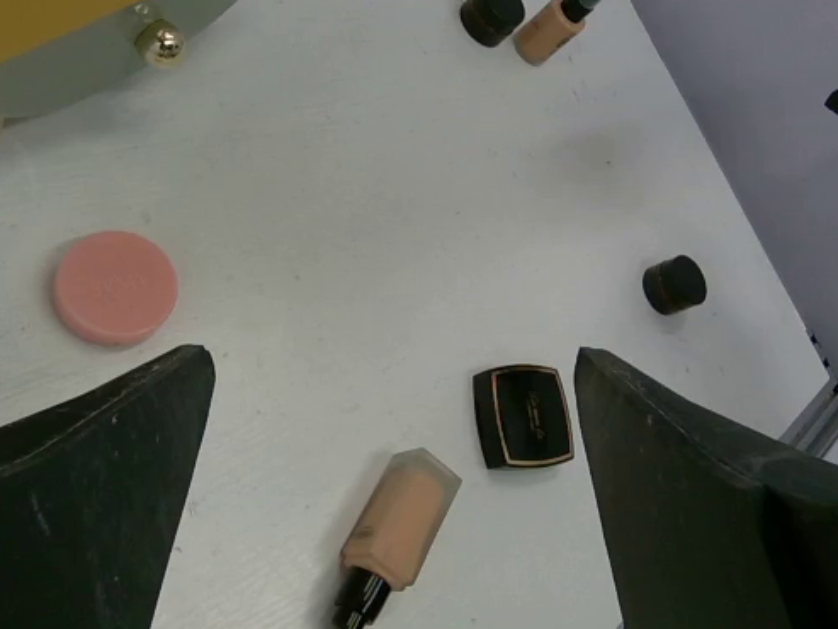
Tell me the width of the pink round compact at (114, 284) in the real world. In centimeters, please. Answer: 5.6 centimeters
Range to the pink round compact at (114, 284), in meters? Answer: 0.318 meters
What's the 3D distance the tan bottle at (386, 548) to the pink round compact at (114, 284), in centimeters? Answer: 18.5 centimeters
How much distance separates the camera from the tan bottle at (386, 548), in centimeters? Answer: 33.4 centimeters
